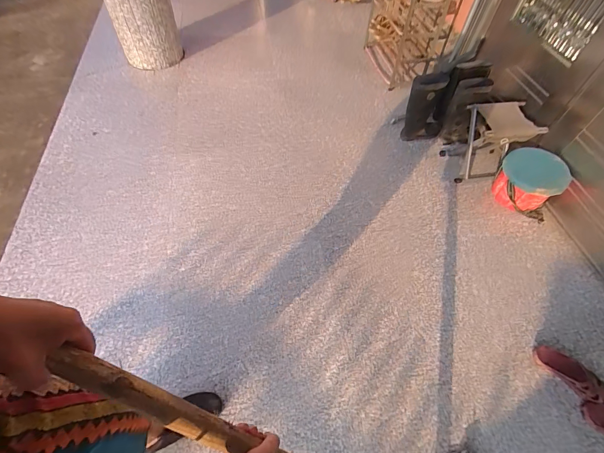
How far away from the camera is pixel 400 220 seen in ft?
4.68

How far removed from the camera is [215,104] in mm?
1895

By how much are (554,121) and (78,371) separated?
185.9 centimetres

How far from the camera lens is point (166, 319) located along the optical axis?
110.9cm

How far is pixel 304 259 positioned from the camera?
1.27m

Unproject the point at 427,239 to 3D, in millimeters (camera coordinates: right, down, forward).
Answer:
(538, 54, 1370)

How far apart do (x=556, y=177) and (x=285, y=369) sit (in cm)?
136.4

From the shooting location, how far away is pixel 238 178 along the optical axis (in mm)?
1530

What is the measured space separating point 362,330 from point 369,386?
0.18m

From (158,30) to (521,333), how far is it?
251.0 centimetres

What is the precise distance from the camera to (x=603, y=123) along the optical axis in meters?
1.29

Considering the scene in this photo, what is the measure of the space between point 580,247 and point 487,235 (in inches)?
15.71

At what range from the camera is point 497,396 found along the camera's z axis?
1.02 meters

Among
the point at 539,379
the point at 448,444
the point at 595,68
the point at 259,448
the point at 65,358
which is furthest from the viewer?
the point at 595,68

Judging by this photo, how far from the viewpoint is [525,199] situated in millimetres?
1411

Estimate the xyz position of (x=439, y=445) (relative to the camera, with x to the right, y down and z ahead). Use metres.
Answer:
(0.402, 0.638, 0.929)

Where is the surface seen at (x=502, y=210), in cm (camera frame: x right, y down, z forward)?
(93.1, -7.3, 148.3)

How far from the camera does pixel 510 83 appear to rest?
160.8 centimetres

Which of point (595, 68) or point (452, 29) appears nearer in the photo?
point (595, 68)

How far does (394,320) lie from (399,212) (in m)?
0.52

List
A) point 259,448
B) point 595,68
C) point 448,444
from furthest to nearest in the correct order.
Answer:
point 595,68 → point 448,444 → point 259,448

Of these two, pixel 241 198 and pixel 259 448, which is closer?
pixel 259 448
